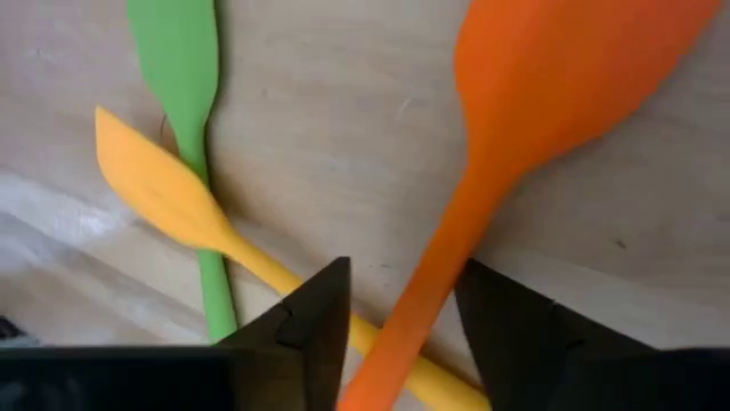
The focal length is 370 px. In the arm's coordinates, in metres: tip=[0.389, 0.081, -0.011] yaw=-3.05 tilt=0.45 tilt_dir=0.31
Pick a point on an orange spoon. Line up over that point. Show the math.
Orange spoon: pixel (536, 126)
Going straight down, the gripper lands at: (415, 252)
Offset right in the image ≈ 0.028 m
Offset up in the image ≈ 0.044 m
Image right, in the arm's axes = (cos(yaw), sin(yaw)) = (cos(-3.05), sin(-3.05)) = (-0.996, -0.091)
Image up, in the arm's axes = (-sin(yaw), cos(yaw)) = (0.091, -0.996)
Move = offset right · image right + offset up · image up = 0.028 · (-0.996, -0.091) + 0.044 · (0.091, -0.996) = (-0.024, -0.046) m
Target = tip + move = (0.389, 0.081) + (-0.024, -0.046) = (0.365, 0.035) m
Length of the move = √((-0.024)² + (-0.046)²) = 0.052 m
Lined up before the move (within 0.02 m)? 0.052 ≥ 0.02, so no
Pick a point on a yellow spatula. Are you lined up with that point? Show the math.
Yellow spatula: pixel (171, 195)
Going straight down, the gripper lands at: (415, 252)
Offset right in the image ≈ -0.107 m
Offset up in the image ≈ 0.001 m
Image right, in the arm's axes = (cos(yaw), sin(yaw)) = (cos(-3.05), sin(-3.05)) = (-0.996, -0.091)
Image up, in the arm's axes = (-sin(yaw), cos(yaw)) = (0.091, -0.996)
Move = offset right · image right + offset up · image up = -0.107 · (-0.996, -0.091) + 0.001 · (0.091, -0.996) = (0.107, 0.009) m
Target = tip + move = (0.389, 0.081) + (0.107, 0.009) = (0.496, 0.090) m
Length of the move = √(0.107² + 0.009²) = 0.107 m
Lined up (within 0.02 m)? 0.107 ≥ 0.02, so no
